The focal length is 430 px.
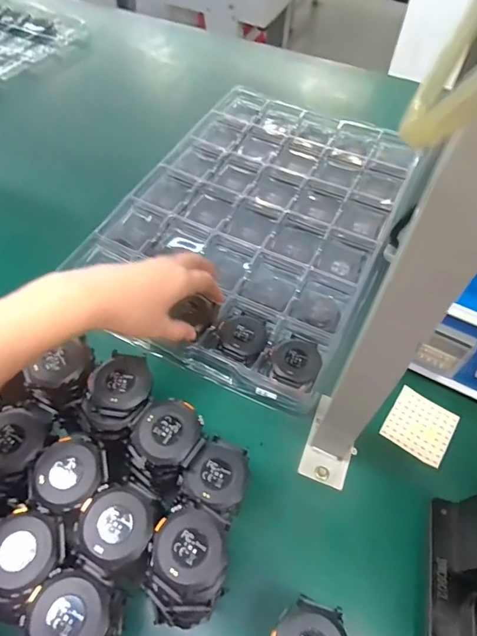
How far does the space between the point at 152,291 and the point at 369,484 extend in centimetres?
24.9

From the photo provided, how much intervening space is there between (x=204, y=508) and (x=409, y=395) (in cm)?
23.4

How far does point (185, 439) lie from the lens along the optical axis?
312mm

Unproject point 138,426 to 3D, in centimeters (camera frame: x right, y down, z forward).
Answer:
(-7.4, 8.0, 31.7)

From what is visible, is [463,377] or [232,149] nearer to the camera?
[463,377]

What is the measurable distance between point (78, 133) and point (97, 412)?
0.78 meters

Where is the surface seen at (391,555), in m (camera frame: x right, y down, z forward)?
(0.125, 0.193, 0.349)

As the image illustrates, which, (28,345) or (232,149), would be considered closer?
(28,345)

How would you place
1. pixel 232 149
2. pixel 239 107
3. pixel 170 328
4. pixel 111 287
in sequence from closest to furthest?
1. pixel 111 287
2. pixel 170 328
3. pixel 232 149
4. pixel 239 107

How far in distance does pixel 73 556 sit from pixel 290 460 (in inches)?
7.51

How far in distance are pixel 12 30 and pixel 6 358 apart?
0.83m

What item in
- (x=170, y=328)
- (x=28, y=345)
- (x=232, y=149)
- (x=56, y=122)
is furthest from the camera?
(x=56, y=122)

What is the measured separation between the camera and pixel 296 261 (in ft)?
1.61

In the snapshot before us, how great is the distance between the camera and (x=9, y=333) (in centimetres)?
25.9

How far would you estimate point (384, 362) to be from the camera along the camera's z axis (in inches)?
9.09

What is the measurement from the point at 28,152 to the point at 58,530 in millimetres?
785

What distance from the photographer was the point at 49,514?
285mm

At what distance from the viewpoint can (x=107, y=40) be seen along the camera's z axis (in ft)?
2.77

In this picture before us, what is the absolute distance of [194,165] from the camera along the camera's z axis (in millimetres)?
600

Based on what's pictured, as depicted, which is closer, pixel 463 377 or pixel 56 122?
pixel 463 377

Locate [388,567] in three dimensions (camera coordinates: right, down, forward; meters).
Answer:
(0.121, 0.201, 0.345)

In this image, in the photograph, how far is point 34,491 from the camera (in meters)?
0.29

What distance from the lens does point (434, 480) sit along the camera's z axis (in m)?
0.38
